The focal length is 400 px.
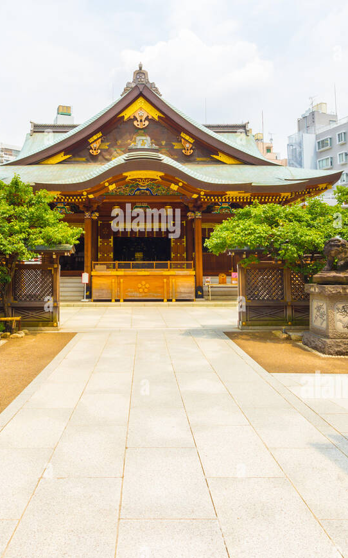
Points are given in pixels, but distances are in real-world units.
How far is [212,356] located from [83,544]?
5.54 m

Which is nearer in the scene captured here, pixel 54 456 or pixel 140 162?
pixel 54 456

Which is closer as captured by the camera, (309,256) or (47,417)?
(47,417)

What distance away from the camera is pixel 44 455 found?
3.66m

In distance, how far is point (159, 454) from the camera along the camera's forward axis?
3758 mm

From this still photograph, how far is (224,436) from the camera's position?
13.7 ft

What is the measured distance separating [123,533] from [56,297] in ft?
30.1

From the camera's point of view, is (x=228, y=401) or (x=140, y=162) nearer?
(x=228, y=401)

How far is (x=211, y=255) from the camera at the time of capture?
2122 cm

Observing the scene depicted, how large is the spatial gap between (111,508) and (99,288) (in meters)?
14.4

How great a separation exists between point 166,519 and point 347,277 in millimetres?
6489

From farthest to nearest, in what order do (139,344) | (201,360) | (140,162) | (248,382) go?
(140,162) → (139,344) → (201,360) → (248,382)

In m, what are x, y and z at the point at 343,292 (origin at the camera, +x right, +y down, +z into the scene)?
(3.26, 0.23, 8.00)

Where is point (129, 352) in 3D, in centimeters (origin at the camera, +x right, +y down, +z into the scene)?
(-92, 146, 811)

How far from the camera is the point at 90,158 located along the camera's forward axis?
2133 cm

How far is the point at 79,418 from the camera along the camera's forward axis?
180 inches

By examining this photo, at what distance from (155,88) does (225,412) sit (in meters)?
21.8

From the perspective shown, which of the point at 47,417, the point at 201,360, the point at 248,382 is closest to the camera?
the point at 47,417

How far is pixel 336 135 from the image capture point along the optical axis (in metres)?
52.6

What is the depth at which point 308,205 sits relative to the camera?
35.8ft

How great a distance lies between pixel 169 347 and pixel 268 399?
3.56 m

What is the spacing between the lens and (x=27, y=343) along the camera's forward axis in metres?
9.06

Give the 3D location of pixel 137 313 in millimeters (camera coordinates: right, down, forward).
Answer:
(-1359, 1196, 14376)
